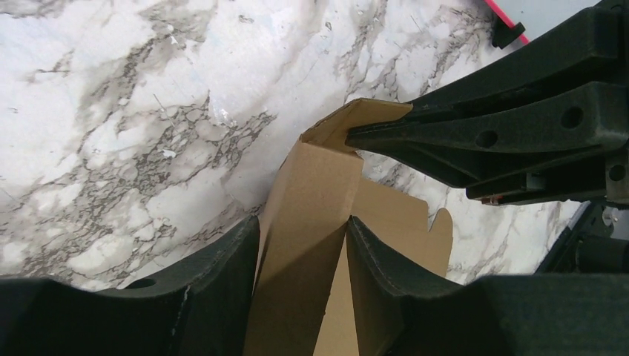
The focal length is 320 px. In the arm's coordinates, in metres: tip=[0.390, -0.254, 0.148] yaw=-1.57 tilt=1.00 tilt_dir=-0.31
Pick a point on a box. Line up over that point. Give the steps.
Box: at (322, 192)
Where the gripper would land: (301, 222)
Error right in the image ≈ 0.002 m
Error up in the image ≈ 0.013 m
Image right, in the arm's axes = (cos(yaw), sin(yaw)) = (cos(-1.57), sin(-1.57)) = (0.001, -1.000)
Image up, in the arm's axes = (-sin(yaw), cos(yaw)) = (1.000, 0.001)
Move = error right · image right + error up · image up = 0.002 · (0.001, -1.000) + 0.013 · (1.000, 0.001) = (0.013, -0.002) m
Goal = tip + move = (0.390, -0.254) + (0.013, -0.002) = (0.403, -0.256) m
Distance to move = √(0.013² + (-0.002)²) = 0.013 m
Lined up before the move (within 0.02 m)? 0.013 < 0.02, so yes
